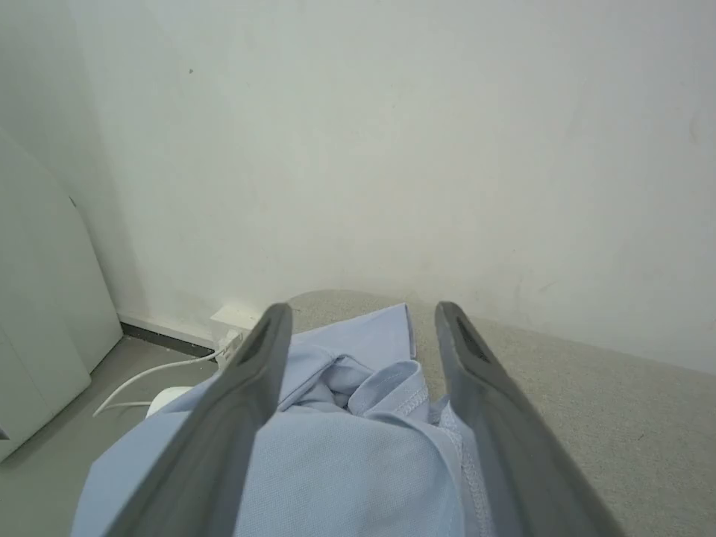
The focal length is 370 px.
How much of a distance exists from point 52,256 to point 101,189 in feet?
0.48

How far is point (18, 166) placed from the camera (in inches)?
21.27

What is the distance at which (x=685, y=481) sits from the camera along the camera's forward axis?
0.24 m

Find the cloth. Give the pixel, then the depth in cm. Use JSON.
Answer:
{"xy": [334, 462], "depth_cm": 19.1}

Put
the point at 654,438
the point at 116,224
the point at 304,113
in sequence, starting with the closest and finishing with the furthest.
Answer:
the point at 654,438
the point at 304,113
the point at 116,224

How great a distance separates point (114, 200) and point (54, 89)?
199 millimetres

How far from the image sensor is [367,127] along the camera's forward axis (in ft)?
1.58

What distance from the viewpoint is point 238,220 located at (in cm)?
63.0

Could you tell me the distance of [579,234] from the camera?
0.46 metres

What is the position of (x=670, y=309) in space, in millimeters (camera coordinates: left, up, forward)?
(-430, -57, 475)

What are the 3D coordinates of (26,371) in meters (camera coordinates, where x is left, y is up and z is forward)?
(0.547, -0.171, 0.612)

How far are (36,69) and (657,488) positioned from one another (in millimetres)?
946

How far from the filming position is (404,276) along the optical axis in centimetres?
58.6

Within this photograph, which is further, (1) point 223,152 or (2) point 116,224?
(2) point 116,224

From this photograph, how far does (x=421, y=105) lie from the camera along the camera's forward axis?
0.45m

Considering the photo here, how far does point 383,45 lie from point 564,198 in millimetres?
292

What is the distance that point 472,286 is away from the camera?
0.56 meters

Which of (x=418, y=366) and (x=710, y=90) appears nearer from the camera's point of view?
(x=418, y=366)
